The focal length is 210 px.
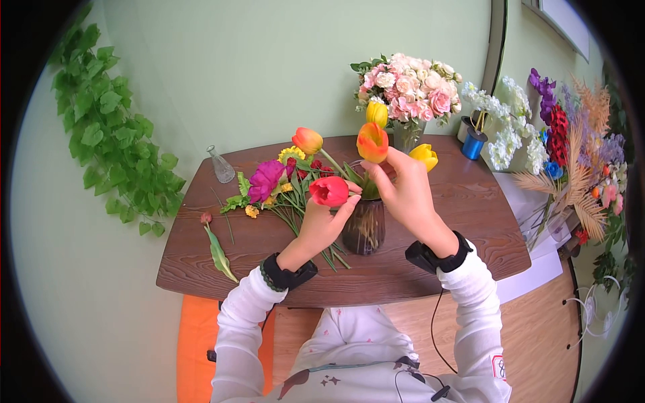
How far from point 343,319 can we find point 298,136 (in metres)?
0.507

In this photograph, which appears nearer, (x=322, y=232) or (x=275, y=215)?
(x=322, y=232)

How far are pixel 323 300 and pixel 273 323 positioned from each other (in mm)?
813

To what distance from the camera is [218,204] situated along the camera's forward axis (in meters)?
0.621

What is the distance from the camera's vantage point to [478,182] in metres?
0.554

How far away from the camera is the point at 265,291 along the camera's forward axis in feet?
0.977

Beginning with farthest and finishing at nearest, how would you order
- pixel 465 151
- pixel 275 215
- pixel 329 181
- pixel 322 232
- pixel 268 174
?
pixel 465 151, pixel 275 215, pixel 268 174, pixel 322 232, pixel 329 181

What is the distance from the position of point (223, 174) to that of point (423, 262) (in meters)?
0.674

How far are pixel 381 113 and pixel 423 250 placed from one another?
23.2 centimetres

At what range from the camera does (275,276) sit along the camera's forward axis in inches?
11.91

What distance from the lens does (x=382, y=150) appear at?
0.203 m

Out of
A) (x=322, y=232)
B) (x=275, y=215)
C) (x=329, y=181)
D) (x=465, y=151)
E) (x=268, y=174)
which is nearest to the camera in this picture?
(x=329, y=181)

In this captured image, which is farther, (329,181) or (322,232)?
(322,232)

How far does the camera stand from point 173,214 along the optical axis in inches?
26.90

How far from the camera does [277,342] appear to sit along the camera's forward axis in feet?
3.182

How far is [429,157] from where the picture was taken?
25.2 cm

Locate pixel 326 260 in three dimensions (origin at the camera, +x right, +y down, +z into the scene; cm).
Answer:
(0.1, 11.4, 47.1)

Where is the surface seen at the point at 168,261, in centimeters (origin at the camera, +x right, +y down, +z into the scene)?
(-52.1, 16.8, 52.0)

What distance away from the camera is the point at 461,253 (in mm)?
230

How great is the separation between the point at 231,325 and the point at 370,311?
0.389 meters

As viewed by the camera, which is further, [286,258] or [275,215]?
[275,215]

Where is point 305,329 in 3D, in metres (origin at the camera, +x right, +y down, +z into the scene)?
(-0.120, 0.687, 1.056)

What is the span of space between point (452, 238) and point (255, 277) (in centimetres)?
29.7
